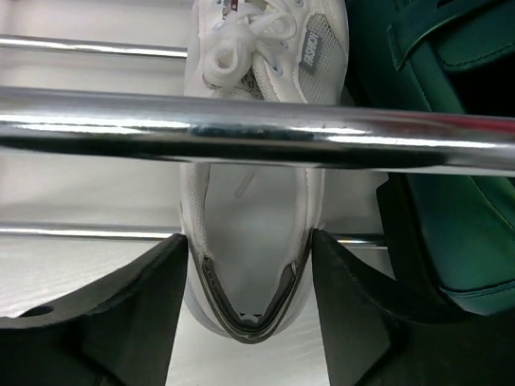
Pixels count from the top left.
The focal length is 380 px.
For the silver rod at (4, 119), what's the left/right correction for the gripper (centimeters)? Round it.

Around 5 cm to the left.

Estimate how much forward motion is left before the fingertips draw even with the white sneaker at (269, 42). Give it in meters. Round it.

Approx. 0.06 m.

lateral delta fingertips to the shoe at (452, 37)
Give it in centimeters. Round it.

That's 9 cm to the right.

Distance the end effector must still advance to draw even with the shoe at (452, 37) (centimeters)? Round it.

8 cm in the pointing direction.

